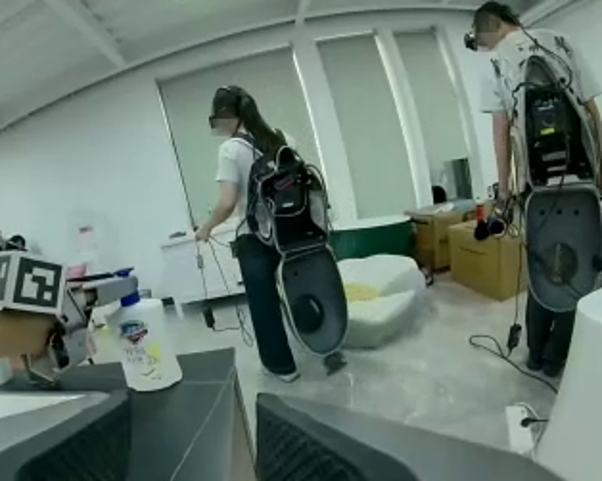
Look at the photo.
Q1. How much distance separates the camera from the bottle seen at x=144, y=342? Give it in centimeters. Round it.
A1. 36

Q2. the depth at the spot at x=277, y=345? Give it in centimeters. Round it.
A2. 152

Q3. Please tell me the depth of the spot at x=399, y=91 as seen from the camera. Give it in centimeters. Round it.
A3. 320

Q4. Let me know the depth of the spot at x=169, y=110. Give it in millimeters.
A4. 2824

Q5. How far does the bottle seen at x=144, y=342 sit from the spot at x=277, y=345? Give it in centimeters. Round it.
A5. 123

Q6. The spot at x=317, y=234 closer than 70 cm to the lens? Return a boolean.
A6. false

